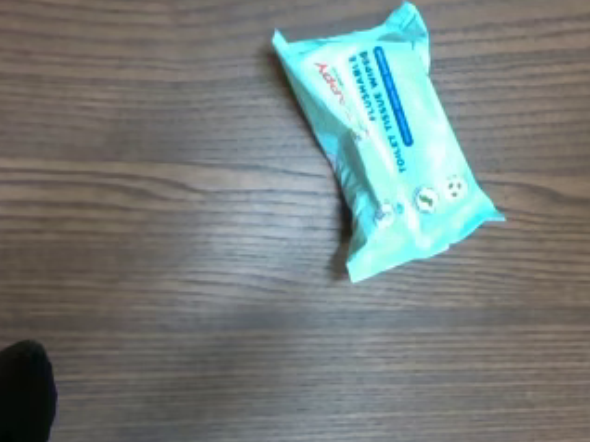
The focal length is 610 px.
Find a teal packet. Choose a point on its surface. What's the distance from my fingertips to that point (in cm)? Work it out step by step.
Where the fingertips would meet: pixel (353, 377), depth ≈ 9.5 cm
Teal packet: pixel (359, 75), depth ≈ 28.5 cm
Ahead = object depth - fingertip depth = 28.5 - 9.5 = 19.0 cm
Right of the fingertips ≈ 0.1 cm
Down from the fingertips ≈ -7.5 cm
Distance = sqrt(ahead^2 + right^2 + down^2) = sqrt(19.0^2 + 0.1^2 + (-7.5)^2) = 20.4 cm
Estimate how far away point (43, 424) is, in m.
0.087
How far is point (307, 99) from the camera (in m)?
0.290
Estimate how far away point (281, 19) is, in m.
0.312
